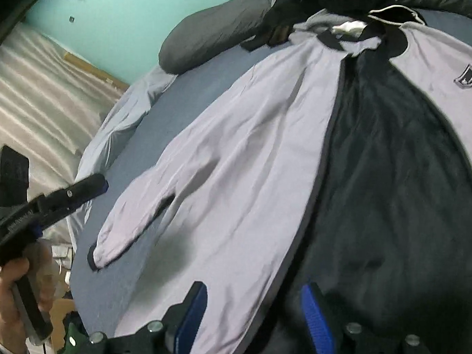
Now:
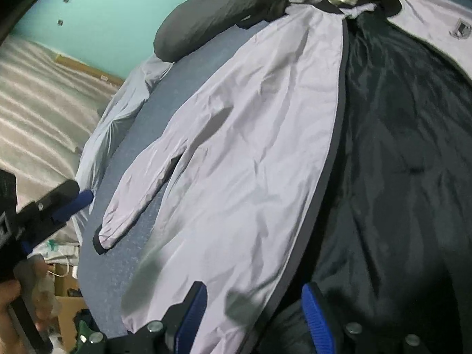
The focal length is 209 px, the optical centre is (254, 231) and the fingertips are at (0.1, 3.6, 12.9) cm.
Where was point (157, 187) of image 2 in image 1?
[148, 222]
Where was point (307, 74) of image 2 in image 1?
[294, 131]
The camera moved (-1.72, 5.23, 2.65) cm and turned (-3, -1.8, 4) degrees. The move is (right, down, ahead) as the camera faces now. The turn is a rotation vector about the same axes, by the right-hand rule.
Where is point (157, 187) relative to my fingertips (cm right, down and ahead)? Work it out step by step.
Same point in image 1: (148, 222)
Lens distortion: too large to triangulate
Depth by eye ≈ 31.2 cm
Right of the camera ≈ -16.0 cm
Down from the camera ≈ -7.1 cm
From the fingertips = (right, down, depth) - fingertips = (-16.0, -7.1, 31.2) - (0.1, 3.6, 12.9) = (-16.1, -10.7, 18.3) cm
Would closing now pinch that exact spot? no
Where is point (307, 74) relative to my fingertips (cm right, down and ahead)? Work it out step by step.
Same point in image 1: (294, 131)
Lens distortion: too large to triangulate
Depth by eye ≈ 18.8 cm
Right of the camera ≈ 6.2 cm
Down from the camera ≈ -18.4 cm
From the fingertips = (right, down, depth) - fingertips = (6.2, -18.4, 18.8) - (0.1, 3.6, 12.9) = (6.1, -22.0, 5.9) cm
Would closing now pinch that exact spot? no
